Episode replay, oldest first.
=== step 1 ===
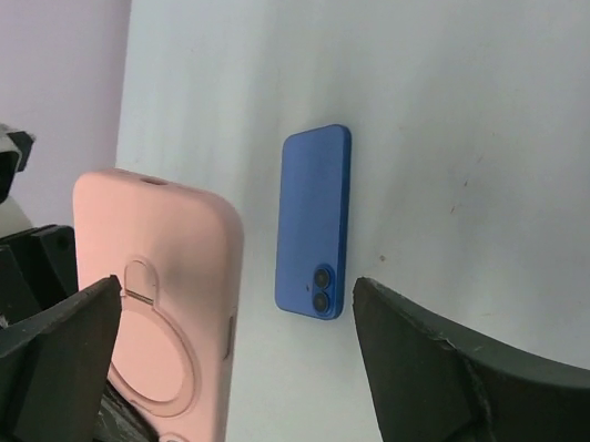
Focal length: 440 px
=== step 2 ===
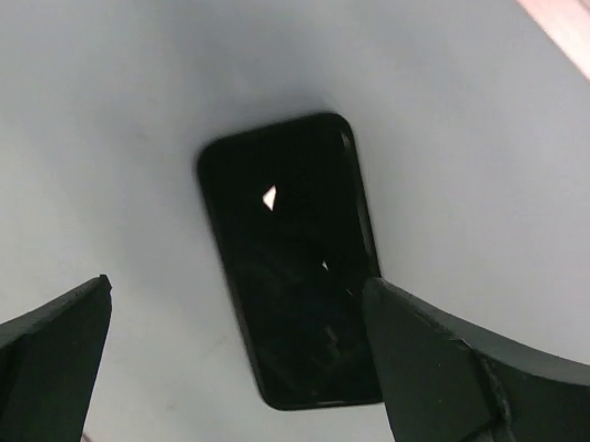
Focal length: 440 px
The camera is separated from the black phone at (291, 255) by 0.214 meters.
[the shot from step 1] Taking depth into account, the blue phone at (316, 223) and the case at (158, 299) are 0.195 meters apart.
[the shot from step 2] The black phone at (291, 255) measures 0.075 meters across.
